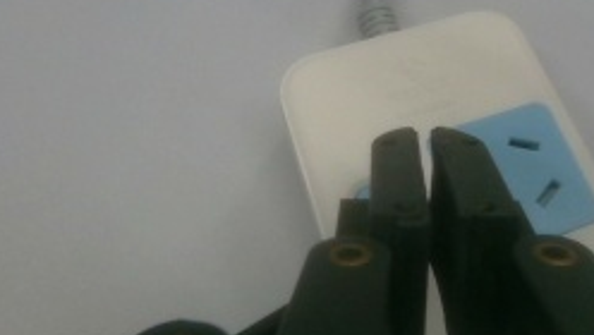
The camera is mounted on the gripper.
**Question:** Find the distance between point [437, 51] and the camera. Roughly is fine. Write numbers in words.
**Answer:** fourteen centimetres

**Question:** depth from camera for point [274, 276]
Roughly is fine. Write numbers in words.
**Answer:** fifteen centimetres

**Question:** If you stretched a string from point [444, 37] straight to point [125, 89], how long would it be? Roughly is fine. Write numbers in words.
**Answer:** ten centimetres

